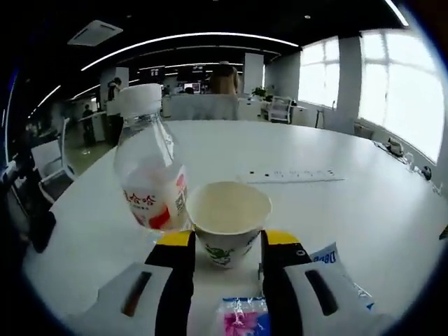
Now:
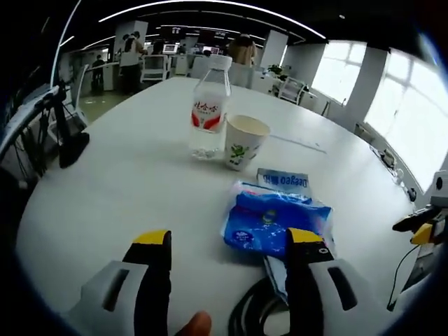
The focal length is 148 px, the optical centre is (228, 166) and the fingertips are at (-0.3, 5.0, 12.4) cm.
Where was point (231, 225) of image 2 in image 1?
out of view
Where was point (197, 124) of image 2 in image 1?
[142, 222]
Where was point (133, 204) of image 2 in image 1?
out of view
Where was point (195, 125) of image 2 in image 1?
[141, 224]
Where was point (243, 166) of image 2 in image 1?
[237, 262]
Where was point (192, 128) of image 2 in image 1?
[141, 226]
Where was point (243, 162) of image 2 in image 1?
[232, 261]
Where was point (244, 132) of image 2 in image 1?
[217, 234]
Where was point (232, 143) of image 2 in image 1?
[205, 243]
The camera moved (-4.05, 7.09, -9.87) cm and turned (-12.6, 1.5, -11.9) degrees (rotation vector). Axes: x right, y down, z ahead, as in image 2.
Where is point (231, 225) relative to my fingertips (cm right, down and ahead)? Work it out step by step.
Match in image 1: out of view, so can't triangulate
Depth ~ 14.5 cm
Right of the camera ~ 0.4 cm
Down from the camera ~ 6.1 cm
From the fingertips = (right, down, depth) - fingertips = (0.4, 6.1, 14.5) - (-0.3, 5.0, 12.4) = (0.7, 1.1, 2.1) cm
Between the fingers? no
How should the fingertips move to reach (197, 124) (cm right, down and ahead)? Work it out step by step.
Match in image 1: (142, 222)
Lens distortion: too large to triangulate
Depth ~ 21.2 cm
Right of the camera ~ -4.6 cm
Down from the camera ~ -6.3 cm
From the fingertips = (right, down, depth) - fingertips = (-4.6, -6.3, 21.2) - (-0.3, 5.0, 12.4) = (-4.3, -11.3, 8.8) cm
Between the fingers? no
